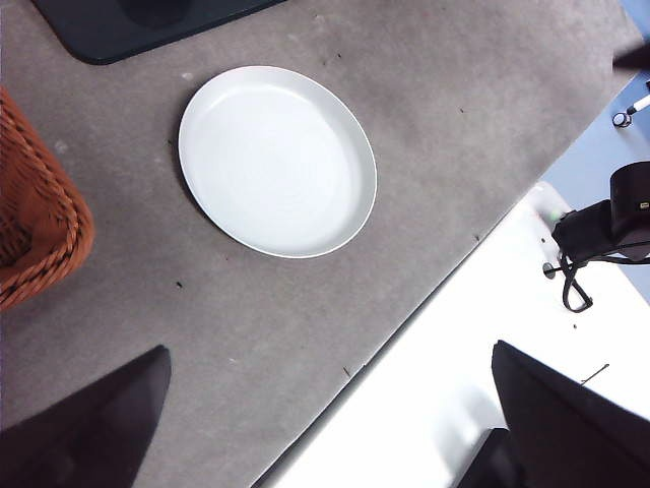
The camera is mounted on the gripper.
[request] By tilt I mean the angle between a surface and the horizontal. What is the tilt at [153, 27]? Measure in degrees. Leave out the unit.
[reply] 2
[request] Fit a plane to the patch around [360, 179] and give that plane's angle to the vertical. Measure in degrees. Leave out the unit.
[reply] 66
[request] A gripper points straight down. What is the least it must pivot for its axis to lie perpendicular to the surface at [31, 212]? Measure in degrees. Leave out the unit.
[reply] 64
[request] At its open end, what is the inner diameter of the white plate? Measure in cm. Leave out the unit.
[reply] 16.6
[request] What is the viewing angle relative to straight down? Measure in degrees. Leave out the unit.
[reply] 30
